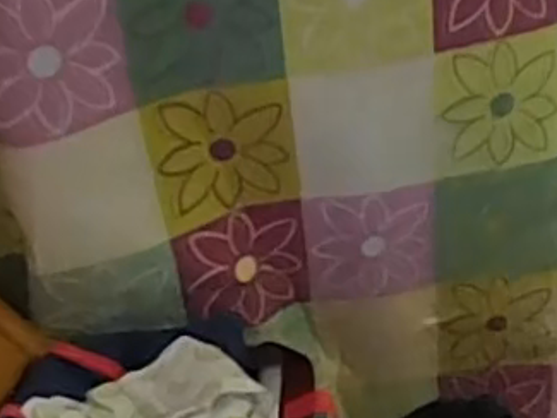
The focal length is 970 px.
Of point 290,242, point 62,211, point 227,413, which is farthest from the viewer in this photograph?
point 290,242

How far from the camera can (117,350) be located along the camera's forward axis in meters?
1.013

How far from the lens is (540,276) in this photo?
1.048 m

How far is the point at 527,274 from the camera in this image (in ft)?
3.423

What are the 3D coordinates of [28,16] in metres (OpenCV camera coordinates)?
(-0.193, -0.150, 0.762)

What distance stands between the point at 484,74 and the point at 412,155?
0.342 ft

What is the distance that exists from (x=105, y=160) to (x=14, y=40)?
0.136 m

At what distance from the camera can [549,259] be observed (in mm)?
1040

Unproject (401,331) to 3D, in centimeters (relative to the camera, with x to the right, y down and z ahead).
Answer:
(13.8, 13.6, 107.8)

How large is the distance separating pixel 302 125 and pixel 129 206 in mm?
172

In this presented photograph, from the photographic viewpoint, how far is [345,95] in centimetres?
87.6

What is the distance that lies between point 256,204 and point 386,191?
12.8 cm

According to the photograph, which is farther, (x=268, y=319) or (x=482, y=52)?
(x=268, y=319)

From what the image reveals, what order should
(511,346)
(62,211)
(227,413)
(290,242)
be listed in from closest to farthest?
(227,413)
(62,211)
(290,242)
(511,346)

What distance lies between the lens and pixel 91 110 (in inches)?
32.60

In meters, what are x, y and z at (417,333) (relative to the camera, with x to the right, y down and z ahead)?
(0.156, 0.139, 1.083)

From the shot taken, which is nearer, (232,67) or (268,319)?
(232,67)

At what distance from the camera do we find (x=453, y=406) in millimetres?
1110

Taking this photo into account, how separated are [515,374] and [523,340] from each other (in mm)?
57

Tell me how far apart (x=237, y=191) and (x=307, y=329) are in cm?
20.8

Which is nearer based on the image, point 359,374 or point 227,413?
point 227,413

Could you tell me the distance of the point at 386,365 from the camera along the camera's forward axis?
1.111m

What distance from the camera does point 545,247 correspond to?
1.029m
